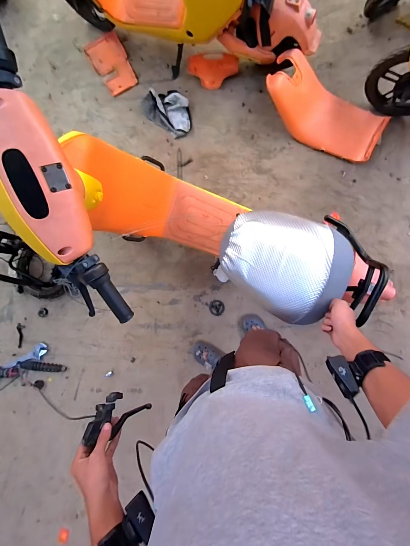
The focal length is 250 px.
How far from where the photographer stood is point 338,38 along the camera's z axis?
139.8 cm

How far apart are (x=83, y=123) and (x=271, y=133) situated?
1.14m

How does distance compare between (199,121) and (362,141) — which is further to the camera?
(199,121)

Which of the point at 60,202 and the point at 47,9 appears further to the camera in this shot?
the point at 47,9

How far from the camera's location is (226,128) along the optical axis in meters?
1.47

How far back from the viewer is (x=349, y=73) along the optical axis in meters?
1.45

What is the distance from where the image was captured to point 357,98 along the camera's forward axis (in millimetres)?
1449

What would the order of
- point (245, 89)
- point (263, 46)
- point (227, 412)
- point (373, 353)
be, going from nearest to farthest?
point (227, 412)
point (373, 353)
point (263, 46)
point (245, 89)

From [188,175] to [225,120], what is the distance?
1.298ft

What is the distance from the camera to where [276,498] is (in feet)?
0.71

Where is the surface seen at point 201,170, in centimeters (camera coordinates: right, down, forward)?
(-2.3, -59.8, 146.4)

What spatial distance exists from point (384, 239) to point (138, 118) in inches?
61.25

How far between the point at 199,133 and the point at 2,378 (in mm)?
1765

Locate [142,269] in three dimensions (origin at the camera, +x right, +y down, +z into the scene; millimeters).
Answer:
(-350, -22, 1415)

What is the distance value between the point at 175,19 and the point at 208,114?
17.76 inches

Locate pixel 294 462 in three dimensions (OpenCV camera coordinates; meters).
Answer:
(0.090, 0.189, 0.250)

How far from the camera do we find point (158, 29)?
1336 mm

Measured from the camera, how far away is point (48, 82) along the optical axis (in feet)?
5.28

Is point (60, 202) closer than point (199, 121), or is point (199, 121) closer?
point (60, 202)

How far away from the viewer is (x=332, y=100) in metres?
1.29

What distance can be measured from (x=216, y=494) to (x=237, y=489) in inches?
1.08

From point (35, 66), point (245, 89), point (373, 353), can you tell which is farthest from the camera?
point (35, 66)

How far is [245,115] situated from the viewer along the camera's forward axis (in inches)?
57.84
